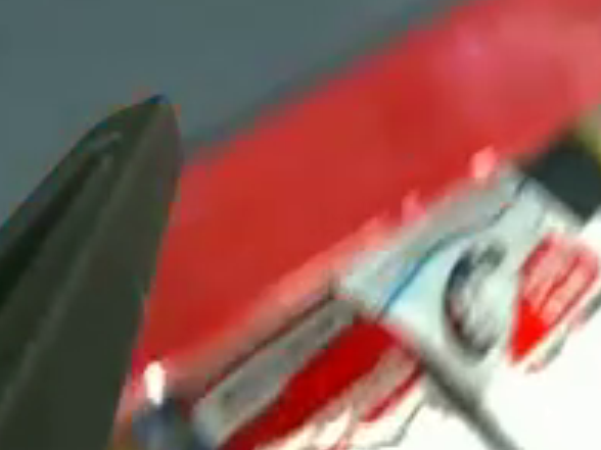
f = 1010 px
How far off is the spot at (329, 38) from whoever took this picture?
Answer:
24.0 centimetres.
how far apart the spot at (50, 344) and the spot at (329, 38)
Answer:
15.5 centimetres.
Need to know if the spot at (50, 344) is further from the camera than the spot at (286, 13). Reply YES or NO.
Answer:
NO.
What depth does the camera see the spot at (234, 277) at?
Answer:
24.6 centimetres.
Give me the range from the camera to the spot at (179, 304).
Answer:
24.3 centimetres.
